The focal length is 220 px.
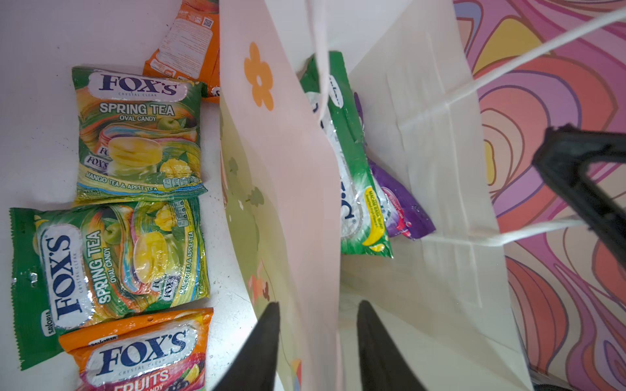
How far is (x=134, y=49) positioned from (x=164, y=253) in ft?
0.820

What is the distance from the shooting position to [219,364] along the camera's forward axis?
28.9cm

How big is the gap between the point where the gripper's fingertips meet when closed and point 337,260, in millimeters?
28

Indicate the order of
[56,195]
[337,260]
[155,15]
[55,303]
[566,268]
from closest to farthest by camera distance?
[337,260], [55,303], [56,195], [155,15], [566,268]

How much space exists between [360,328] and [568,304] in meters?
0.613

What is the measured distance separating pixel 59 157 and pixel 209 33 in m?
0.222

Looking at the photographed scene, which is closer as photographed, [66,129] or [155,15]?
[66,129]

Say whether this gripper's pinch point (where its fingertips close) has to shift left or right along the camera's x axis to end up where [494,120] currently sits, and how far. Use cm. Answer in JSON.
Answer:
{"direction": "right", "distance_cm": 36.6}

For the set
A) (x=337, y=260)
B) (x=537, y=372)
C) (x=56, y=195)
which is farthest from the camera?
(x=537, y=372)

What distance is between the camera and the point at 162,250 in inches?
9.98

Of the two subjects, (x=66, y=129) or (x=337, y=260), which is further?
(x=66, y=129)

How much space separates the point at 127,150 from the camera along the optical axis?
24.3 centimetres

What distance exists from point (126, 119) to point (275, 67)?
25.0cm

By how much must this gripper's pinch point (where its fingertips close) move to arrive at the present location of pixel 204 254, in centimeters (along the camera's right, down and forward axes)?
(-14.3, 2.5, 19.1)

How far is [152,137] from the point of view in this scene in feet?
0.822

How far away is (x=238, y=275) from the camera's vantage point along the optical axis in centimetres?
30.8

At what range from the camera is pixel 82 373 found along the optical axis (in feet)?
0.695

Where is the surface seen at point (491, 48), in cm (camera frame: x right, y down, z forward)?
(33.7, -25.6, 41.7)

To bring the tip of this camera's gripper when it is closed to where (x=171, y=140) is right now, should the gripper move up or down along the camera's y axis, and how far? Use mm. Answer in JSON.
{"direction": "up", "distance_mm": 107}

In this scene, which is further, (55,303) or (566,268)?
(566,268)

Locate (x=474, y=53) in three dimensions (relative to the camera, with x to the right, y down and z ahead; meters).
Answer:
(0.323, -0.262, 0.443)

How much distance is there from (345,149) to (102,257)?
270 mm

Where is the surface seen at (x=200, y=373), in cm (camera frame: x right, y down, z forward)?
(-13.6, 20.1, 26.0)

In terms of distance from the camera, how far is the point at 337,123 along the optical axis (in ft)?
0.472

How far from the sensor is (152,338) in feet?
0.770

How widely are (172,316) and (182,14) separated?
0.356 meters

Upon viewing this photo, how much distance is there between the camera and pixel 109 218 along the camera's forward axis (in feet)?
0.793
